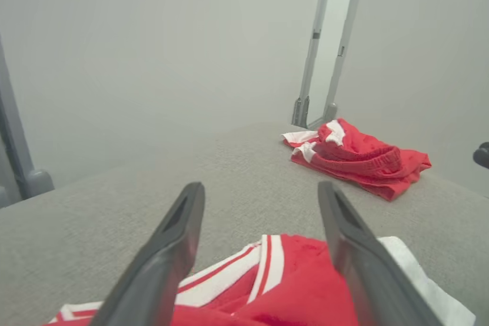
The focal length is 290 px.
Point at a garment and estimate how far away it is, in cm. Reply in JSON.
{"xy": [340, 151], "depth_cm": 37.0}
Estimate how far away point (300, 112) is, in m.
1.241
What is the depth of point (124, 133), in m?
0.652
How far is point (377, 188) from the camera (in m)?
0.356
